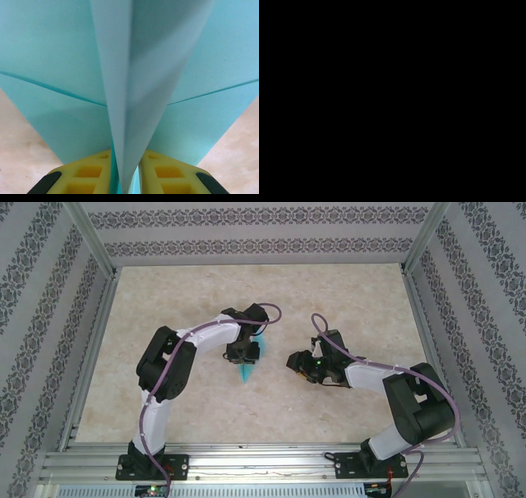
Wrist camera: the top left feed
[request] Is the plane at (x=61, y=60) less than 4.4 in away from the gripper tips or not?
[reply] Yes.
